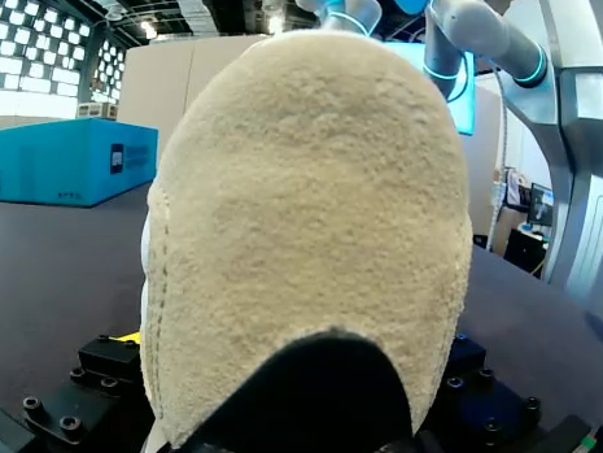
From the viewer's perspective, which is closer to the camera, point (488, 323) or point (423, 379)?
point (423, 379)

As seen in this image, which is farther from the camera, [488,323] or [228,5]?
[228,5]

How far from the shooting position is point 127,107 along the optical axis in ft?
6.893

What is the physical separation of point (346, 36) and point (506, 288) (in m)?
0.319

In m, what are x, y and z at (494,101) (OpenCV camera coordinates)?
(2.117, -1.315, 2.194)

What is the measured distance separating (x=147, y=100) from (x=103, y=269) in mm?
2596

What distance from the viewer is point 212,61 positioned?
1.989 metres

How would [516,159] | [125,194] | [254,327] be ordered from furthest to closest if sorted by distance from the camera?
[516,159]
[125,194]
[254,327]

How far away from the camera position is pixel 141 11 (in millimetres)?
3829

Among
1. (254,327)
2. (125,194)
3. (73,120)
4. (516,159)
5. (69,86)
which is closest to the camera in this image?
(254,327)

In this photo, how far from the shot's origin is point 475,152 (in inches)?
89.15

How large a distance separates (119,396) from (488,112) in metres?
3.185

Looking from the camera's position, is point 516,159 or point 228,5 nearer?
point 516,159

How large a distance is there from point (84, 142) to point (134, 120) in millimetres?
2414

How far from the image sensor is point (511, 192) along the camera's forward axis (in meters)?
2.294

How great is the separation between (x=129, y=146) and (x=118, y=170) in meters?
0.065

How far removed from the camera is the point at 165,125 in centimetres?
215.9

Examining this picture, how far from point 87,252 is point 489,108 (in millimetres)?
3222

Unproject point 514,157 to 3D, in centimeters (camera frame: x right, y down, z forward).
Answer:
(246.0, -76.2, 237.7)

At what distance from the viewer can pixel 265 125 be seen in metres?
0.047

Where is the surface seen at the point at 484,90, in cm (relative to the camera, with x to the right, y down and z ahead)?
(192.6, -138.3, 211.8)

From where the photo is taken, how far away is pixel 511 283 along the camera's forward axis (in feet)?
0.846

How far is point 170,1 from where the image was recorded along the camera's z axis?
375.2cm
